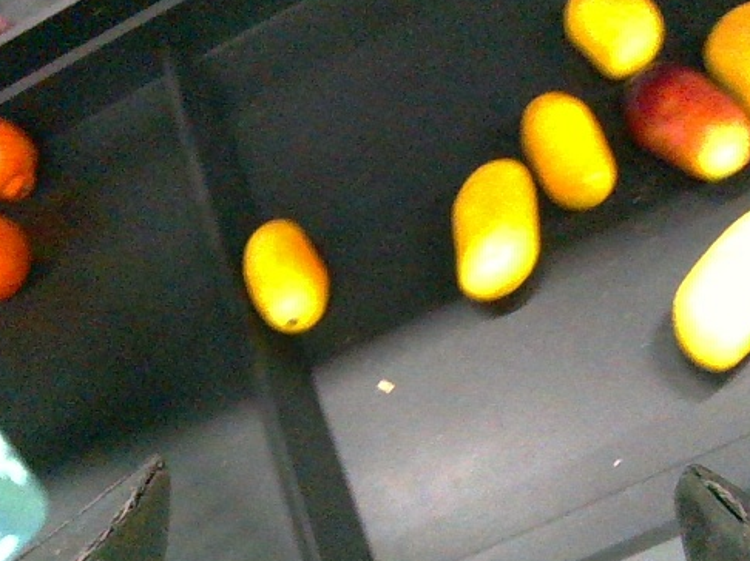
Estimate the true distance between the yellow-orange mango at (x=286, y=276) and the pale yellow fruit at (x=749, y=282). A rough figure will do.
336 mm
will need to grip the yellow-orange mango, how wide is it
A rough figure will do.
71 mm
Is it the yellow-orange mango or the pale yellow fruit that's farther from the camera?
the yellow-orange mango
